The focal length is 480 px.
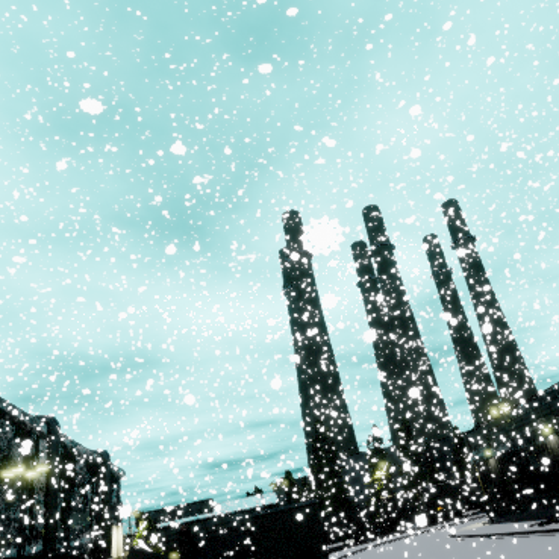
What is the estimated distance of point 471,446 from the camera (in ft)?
136

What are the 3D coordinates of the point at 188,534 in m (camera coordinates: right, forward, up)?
(-0.78, 4.42, -2.32)

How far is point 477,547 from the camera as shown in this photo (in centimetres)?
2682

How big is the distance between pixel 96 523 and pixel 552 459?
49.8m

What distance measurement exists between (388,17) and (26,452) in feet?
30.5

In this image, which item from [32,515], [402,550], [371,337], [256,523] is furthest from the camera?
[32,515]

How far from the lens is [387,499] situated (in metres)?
67.3

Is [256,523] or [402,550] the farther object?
[402,550]

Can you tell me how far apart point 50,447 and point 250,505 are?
38158 mm

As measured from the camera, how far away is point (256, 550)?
17.9 metres

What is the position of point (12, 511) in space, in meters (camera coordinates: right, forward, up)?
(-19.52, 38.45, -17.57)

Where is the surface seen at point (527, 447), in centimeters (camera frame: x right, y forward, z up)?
(1835, 3275, -1241)

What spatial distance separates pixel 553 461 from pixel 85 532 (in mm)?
47728

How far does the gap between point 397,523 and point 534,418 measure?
42.3 metres

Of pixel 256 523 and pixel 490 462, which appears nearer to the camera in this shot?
pixel 256 523

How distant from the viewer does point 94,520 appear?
5706cm

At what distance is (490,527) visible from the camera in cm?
3548

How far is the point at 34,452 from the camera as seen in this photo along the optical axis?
1670 inches

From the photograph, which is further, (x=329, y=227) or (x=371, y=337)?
(x=371, y=337)

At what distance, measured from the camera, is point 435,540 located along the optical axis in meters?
40.1

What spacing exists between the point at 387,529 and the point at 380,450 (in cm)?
1278

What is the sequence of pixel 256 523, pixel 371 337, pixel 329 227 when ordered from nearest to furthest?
pixel 329 227 → pixel 371 337 → pixel 256 523

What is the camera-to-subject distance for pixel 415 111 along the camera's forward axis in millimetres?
4521
